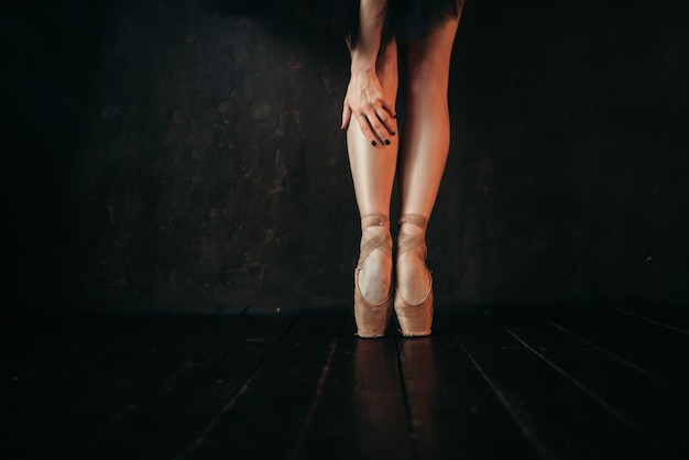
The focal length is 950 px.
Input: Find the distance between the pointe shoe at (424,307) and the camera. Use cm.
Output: 203.9 centimetres.
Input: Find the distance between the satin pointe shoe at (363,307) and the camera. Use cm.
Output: 202.1 centimetres.
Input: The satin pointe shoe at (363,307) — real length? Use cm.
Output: 26.4 centimetres.
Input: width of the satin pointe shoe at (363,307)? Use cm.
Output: 7.8 centimetres.
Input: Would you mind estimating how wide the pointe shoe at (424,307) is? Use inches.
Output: 3.1 inches.
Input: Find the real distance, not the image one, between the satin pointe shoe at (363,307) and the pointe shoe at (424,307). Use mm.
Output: 132 millimetres.
